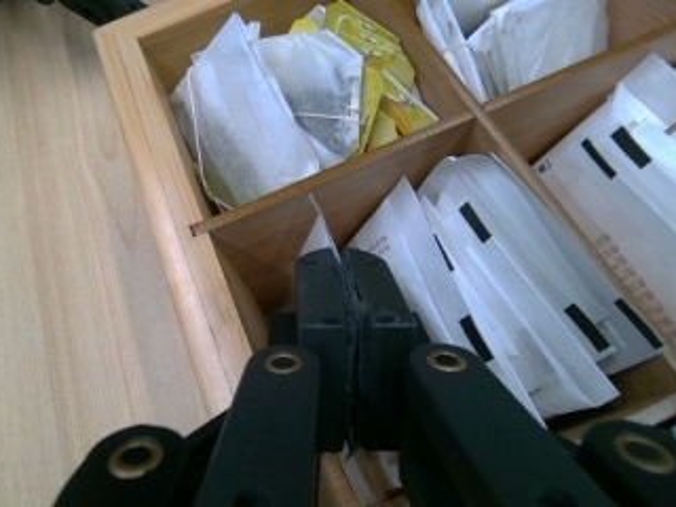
What's the camera depth reading for the surface at <77, 113> in cm? Number only.
21.7
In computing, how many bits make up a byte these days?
Eight bits
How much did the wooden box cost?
The photo can't tell me that.
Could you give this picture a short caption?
Robot gripper reaching into a divided wooden box
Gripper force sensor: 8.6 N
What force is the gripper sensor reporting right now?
8.6 N
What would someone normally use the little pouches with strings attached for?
They are normally steeped in hot water to make a drink such as tea.
